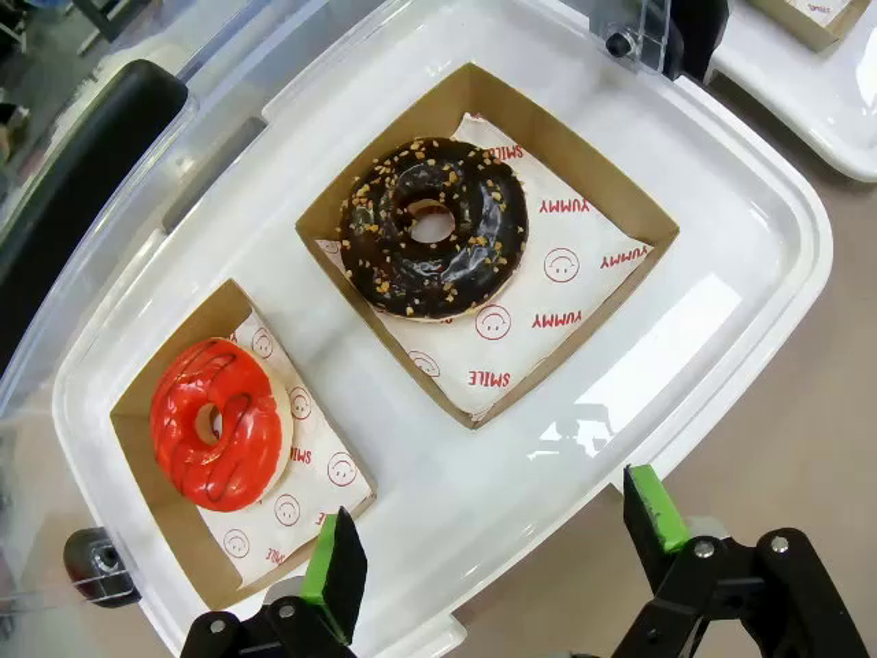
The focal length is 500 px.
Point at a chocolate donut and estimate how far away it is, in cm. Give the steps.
Position in the image: (415, 280)
Edge pixels: (339, 228), (526, 228)
Span in the image = 526 - 339 = 187 px
Real span ≈ 9.0 cm
Distance = focal length · real span / span in the image = 500 · 9.0 / 187 = 24.1 cm
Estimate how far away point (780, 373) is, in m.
0.214
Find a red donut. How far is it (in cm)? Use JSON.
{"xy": [226, 473], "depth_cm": 23.6}
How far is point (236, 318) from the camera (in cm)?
26.3
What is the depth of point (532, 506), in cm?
22.5
